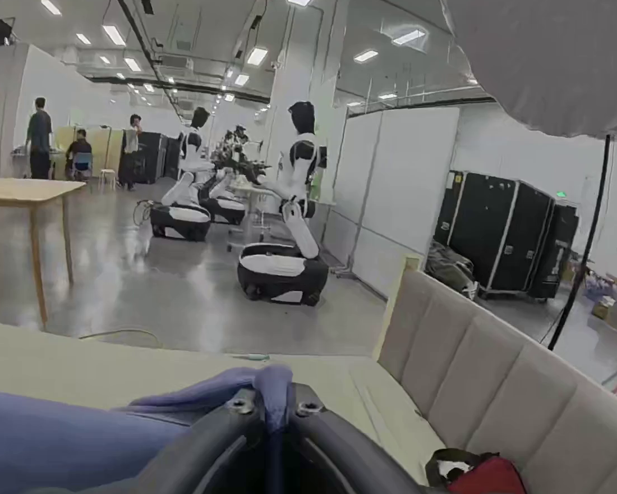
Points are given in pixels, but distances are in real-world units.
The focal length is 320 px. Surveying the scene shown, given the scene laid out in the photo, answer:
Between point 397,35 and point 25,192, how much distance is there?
7306 mm

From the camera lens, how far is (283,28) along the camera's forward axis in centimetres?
555.5

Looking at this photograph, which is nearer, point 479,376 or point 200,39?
point 479,376

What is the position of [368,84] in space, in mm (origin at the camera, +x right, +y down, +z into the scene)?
(1533, -4011, 7193)

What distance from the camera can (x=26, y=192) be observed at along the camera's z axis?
130.3 cm

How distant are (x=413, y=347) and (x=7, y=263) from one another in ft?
10.164

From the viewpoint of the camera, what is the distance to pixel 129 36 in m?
5.345

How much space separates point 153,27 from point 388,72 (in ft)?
19.112

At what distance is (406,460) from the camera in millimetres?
617

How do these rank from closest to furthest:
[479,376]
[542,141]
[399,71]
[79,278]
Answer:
[479,376], [79,278], [542,141], [399,71]

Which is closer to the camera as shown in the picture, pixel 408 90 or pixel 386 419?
pixel 386 419

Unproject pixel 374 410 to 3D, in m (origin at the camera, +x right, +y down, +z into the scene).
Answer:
(0.187, 0.443, 0.789)

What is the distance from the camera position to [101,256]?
2.588 metres

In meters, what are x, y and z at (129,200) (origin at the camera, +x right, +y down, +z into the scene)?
(-3.182, -0.857, 5.049)

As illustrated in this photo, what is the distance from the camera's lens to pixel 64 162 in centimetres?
481.9

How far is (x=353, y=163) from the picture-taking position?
11.599 feet

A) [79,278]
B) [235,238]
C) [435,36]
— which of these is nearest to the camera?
[79,278]

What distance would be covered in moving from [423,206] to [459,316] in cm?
193.5

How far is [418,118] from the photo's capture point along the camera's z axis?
2.584 m

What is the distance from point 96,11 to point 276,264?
6.839 m

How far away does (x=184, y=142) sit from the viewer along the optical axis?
321.1 centimetres

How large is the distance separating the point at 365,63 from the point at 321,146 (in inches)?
230.46

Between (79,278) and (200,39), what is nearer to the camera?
(79,278)
